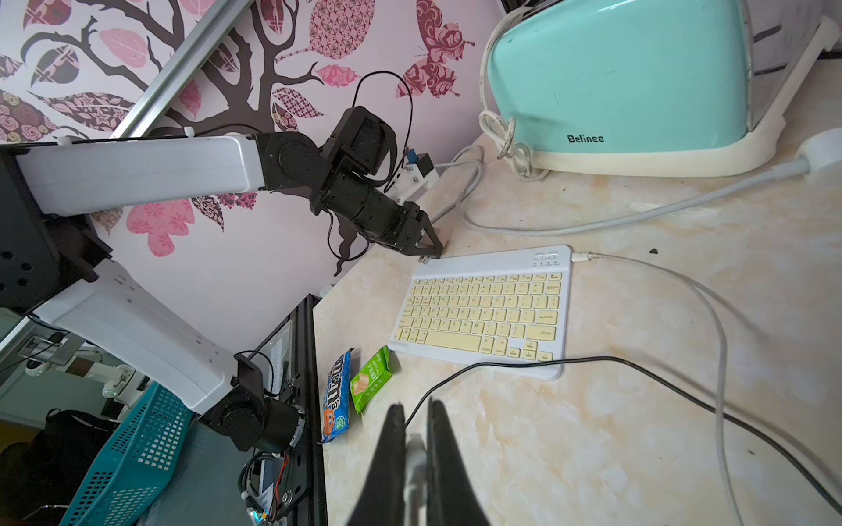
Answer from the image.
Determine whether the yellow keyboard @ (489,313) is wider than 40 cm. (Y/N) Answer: N
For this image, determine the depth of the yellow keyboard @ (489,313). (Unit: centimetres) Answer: The camera is 37.3 cm from the yellow keyboard @ (489,313).
